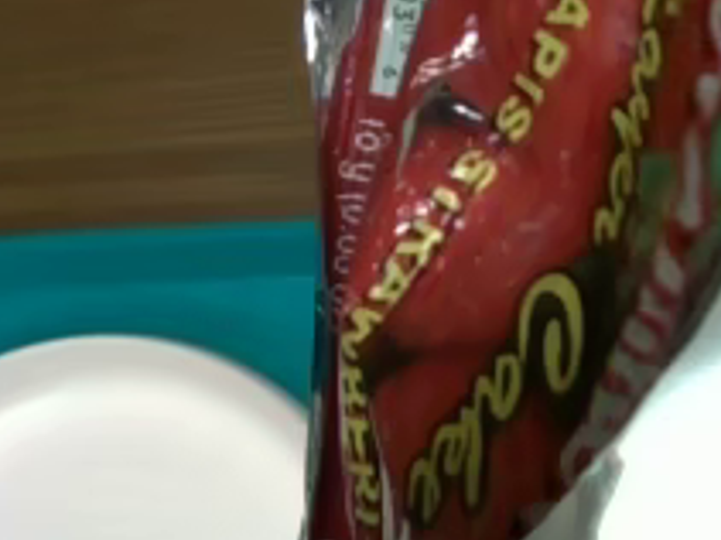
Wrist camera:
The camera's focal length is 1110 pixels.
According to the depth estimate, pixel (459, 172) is 2.9 inches from the camera.
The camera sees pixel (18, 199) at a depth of 14.6 inches.
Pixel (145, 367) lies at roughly 12.8 inches from the camera.
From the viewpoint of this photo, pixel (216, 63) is 14.6 inches away.
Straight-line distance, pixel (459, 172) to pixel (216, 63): 12.1 inches.
